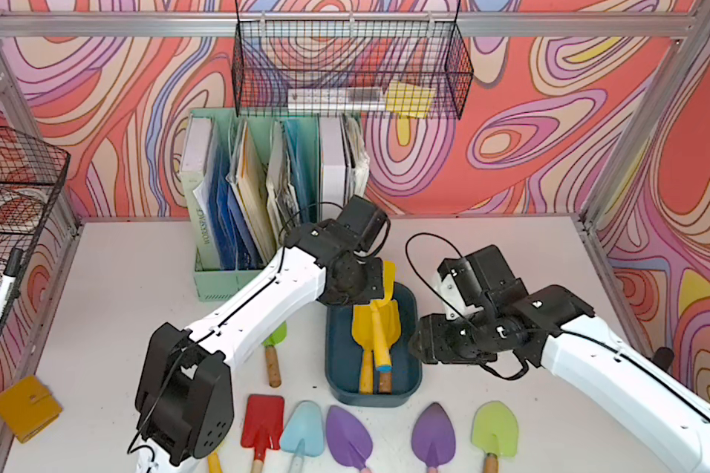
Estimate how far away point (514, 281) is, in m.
0.641
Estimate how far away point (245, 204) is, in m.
0.987
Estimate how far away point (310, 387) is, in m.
0.971
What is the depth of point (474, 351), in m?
0.693
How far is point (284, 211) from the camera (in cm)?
96.9
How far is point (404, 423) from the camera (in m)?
0.925
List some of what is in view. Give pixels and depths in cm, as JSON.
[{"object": "red shovel wooden handle", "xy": [262, 419], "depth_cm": 92.0}, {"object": "yellow sticky note block", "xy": [30, 408], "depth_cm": 94.1}]
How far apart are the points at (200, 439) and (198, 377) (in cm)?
7.0
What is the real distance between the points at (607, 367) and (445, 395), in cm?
46.0
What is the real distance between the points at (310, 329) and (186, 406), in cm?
52.4
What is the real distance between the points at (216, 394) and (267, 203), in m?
0.499
